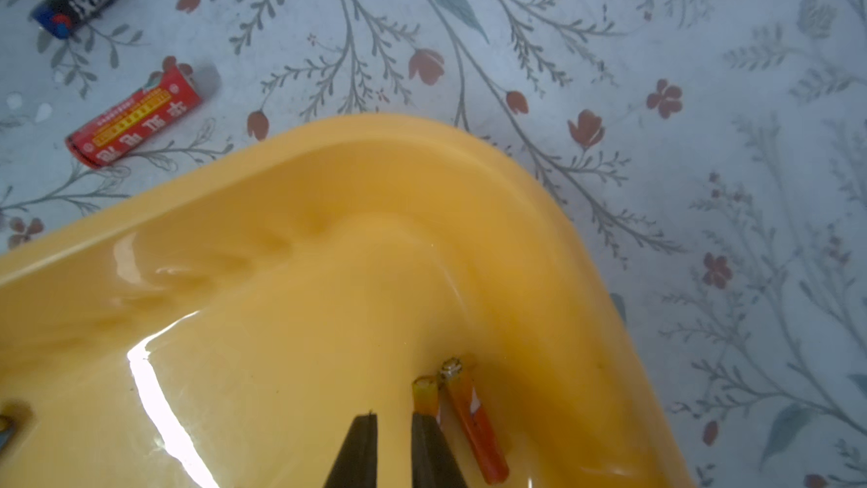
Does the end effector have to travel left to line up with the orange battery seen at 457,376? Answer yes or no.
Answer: no
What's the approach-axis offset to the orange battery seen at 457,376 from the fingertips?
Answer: Along where the gripper points, the separation between its tips and the orange battery seen at 457,376 is 27 millimeters.
